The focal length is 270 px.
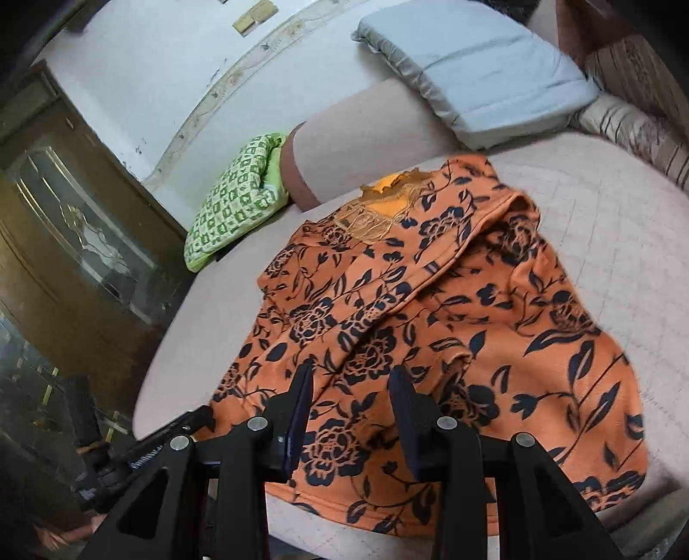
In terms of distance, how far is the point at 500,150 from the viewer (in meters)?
0.394

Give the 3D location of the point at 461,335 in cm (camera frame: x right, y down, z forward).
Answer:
(9.0, 2.5, 19.6)

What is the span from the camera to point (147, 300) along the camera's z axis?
1.058 metres

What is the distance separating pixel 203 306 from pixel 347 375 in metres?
0.611

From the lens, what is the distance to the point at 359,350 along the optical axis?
0.280 meters

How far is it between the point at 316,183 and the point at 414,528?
2.494ft

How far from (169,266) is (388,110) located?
1266 millimetres

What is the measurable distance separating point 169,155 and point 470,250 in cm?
140.9

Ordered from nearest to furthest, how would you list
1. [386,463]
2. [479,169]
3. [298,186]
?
[386,463], [479,169], [298,186]

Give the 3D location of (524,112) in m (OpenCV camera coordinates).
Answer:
(0.316, -0.341, 0.302)

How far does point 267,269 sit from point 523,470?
508mm

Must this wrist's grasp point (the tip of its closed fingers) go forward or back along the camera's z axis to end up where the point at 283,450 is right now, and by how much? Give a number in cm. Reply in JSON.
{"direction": "back", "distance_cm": 6.1}

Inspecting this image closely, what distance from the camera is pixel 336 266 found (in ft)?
1.286

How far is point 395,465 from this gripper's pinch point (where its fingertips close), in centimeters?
11.5

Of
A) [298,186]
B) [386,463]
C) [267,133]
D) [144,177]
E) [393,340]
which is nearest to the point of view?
[386,463]

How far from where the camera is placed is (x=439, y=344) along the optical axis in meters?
0.199

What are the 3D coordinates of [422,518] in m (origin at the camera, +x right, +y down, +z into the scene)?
(0.056, 0.161, 0.146)

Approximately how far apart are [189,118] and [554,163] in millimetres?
1295

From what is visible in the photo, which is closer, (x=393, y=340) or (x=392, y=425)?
(x=392, y=425)

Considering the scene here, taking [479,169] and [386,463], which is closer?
[386,463]

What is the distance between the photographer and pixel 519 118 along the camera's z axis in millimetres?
311

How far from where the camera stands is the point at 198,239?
0.842 meters

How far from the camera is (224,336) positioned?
19.81 inches

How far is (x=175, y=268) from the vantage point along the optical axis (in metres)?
1.213

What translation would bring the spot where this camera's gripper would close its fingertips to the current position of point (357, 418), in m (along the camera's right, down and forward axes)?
(0.007, 0.065, 0.092)

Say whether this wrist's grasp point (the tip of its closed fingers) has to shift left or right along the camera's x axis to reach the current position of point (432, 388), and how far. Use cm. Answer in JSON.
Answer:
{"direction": "right", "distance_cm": 6.2}

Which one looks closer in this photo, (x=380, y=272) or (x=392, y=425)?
(x=392, y=425)
